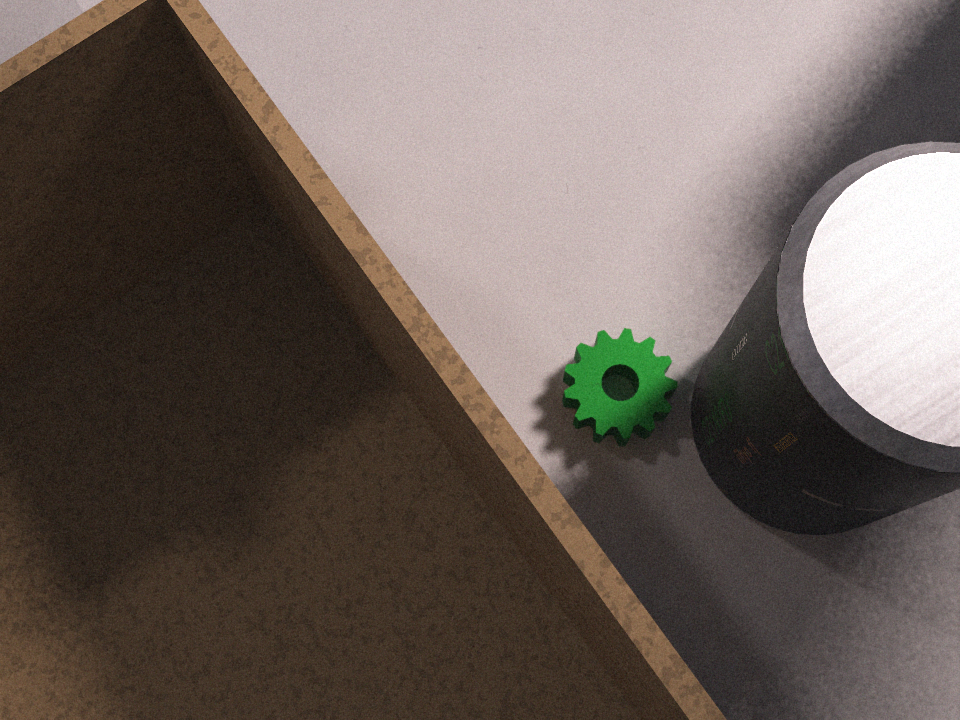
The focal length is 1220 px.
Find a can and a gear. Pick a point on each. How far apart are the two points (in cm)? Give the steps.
Can: pixel (845, 354), depth ~ 22.7 cm
Gear: pixel (625, 365), depth ~ 34.0 cm
Offset in the image plane ~ 2.8 cm
Depth offset = 34.0 - 22.7 = 11.3 cm
Distance = sqrt(offset in the image plane**2 + depth offset**2) = sqrt(2.8**2 + 11.3**2) = 11.6 cm
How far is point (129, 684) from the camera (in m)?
0.33
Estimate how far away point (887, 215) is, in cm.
23.4
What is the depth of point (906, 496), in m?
0.26
